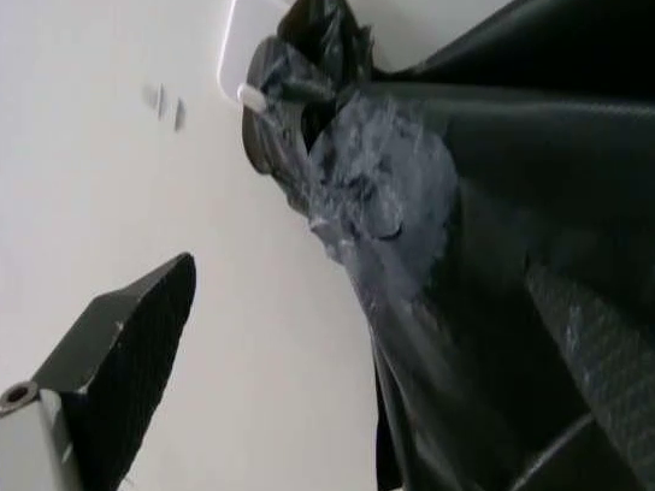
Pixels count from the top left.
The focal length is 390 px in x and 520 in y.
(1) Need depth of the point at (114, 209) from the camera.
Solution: 27.9 centimeters.
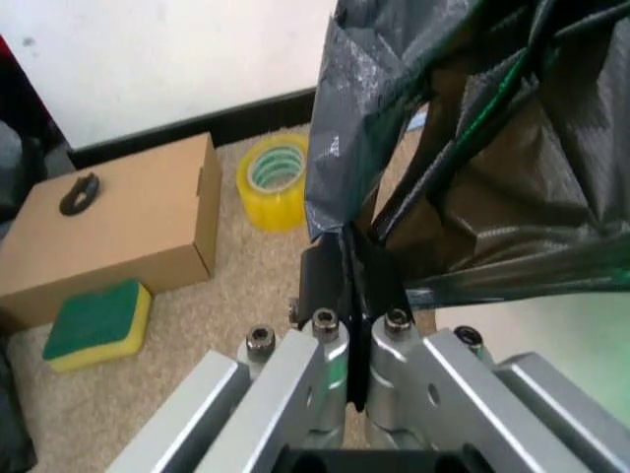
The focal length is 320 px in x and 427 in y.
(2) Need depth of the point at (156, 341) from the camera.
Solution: 37.7 centimeters.
